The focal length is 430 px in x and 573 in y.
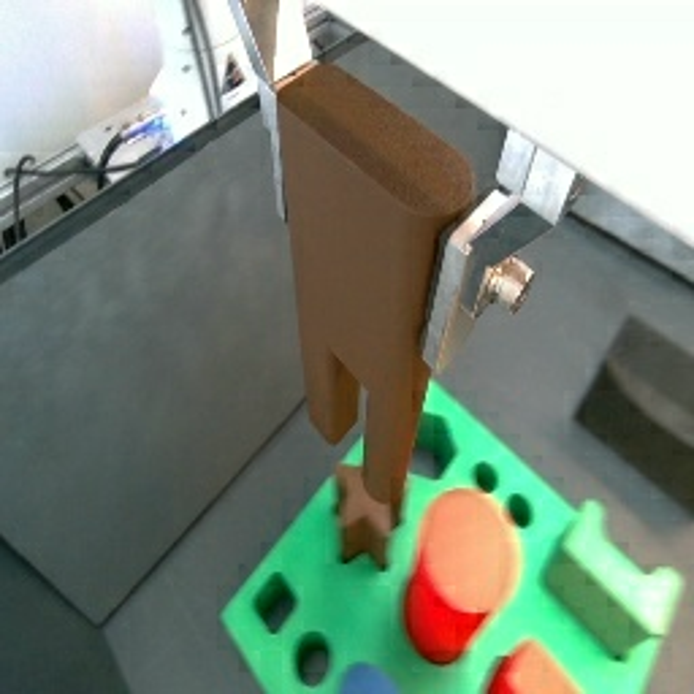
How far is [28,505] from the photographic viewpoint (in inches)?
12.55

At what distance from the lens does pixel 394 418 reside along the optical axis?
175 mm

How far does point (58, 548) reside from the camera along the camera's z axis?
32.9cm

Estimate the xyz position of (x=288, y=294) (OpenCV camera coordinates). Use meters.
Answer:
(-0.051, -0.043, 0.433)

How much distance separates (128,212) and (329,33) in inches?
29.59

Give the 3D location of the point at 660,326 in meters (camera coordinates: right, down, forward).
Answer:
(0.368, -0.020, 0.482)

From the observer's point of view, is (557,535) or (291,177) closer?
(291,177)

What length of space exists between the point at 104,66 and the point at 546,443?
2.688 ft

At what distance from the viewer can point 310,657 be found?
1.079 ft

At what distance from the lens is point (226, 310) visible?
399 mm

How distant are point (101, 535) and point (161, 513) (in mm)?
47

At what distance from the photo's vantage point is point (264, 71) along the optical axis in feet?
0.438

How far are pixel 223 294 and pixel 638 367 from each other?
428mm

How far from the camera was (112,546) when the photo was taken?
1.146 ft

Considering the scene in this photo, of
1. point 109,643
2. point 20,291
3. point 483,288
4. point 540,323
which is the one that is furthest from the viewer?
point 540,323

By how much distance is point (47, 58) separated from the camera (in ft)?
2.199

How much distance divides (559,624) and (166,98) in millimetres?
611

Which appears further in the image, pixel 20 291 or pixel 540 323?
pixel 540 323

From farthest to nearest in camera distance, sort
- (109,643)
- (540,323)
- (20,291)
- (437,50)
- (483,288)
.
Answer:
(540,323) → (109,643) → (20,291) → (483,288) → (437,50)

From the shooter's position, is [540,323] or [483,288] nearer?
[483,288]

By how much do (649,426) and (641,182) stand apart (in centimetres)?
38.8

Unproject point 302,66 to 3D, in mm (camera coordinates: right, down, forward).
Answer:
(-12, -71, 140)

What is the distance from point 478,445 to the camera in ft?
1.191
